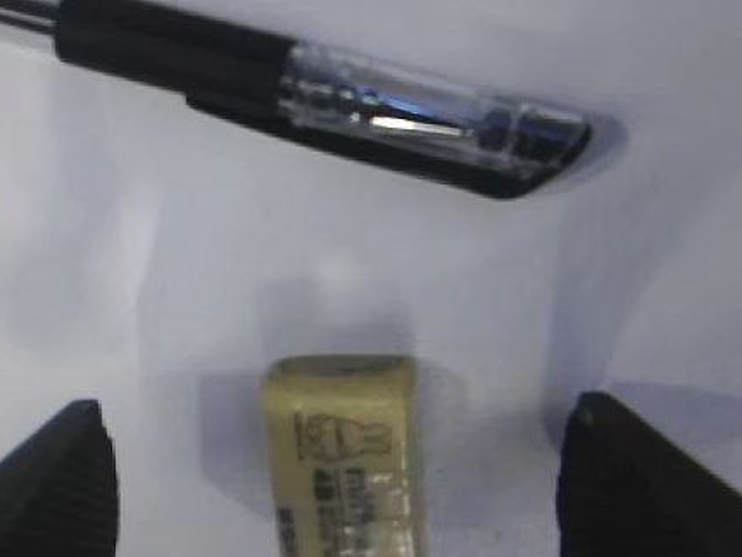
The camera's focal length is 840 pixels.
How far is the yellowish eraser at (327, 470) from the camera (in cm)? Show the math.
Actual size ~ 2.1 cm
Endpoints: (273, 473), (418, 466)
Size in the image = sqrt((418 - 273)**2 + (473 - 466)**2) = 145 px
Depth = focal length * actual size / size in the image = 840 * 2.1 / 145 = 12.2 cm
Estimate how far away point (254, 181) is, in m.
0.12
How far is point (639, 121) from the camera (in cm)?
10.9
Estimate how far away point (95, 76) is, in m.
0.12
